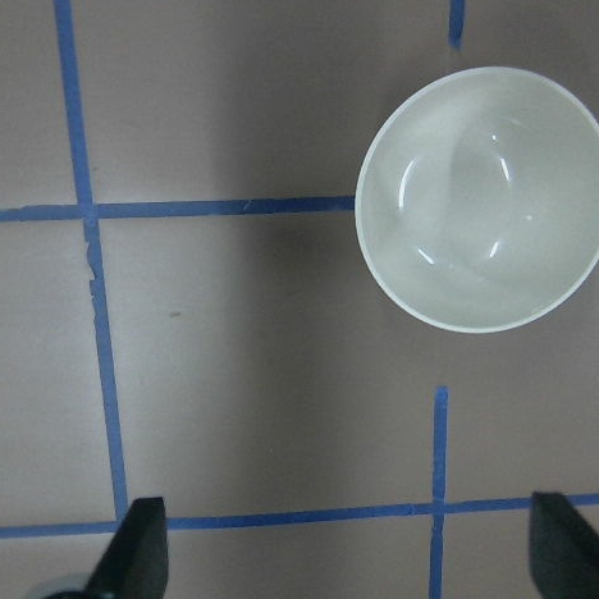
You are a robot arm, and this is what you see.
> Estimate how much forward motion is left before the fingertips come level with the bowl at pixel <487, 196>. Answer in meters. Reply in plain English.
Depth-wise, along the approach, the bowl at pixel <487, 196> lies in front of the fingers by 0.253 m.
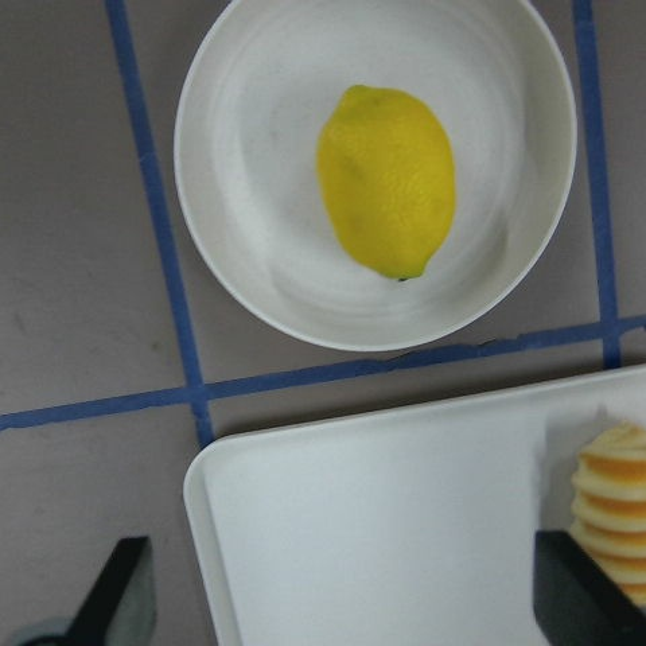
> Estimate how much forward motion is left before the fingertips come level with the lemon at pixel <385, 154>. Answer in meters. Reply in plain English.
Depth-wise, along the approach, the lemon at pixel <385, 154> lies in front of the fingers by 0.129 m.
